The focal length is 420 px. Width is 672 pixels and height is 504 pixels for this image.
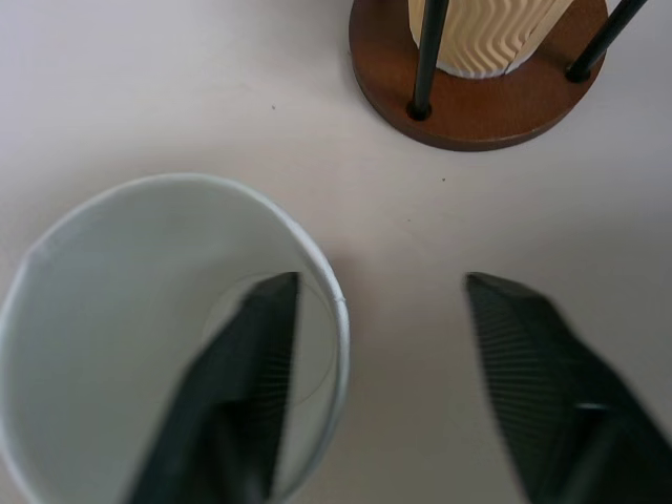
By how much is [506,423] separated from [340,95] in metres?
0.143

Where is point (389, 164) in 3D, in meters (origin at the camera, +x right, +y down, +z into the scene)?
(0.022, -0.037, 0.171)

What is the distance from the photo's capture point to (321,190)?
171 mm

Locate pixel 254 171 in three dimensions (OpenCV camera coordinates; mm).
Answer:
(-34, -35, 175)

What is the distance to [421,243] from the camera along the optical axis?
0.164 meters

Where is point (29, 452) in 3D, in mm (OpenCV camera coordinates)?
(-65, 42, 86)

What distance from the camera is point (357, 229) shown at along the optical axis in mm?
167

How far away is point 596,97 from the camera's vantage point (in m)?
0.168

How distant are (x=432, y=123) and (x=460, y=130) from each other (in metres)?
0.011

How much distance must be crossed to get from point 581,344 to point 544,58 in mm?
141

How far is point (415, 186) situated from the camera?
0.168 meters

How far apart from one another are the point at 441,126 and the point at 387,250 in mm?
54

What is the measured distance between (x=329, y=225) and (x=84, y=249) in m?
0.090

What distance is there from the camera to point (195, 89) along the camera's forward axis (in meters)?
0.183

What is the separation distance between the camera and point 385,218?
167 mm

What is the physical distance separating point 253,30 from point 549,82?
5.03 inches

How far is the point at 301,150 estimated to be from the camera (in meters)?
0.175

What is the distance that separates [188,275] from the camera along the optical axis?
0.132 meters
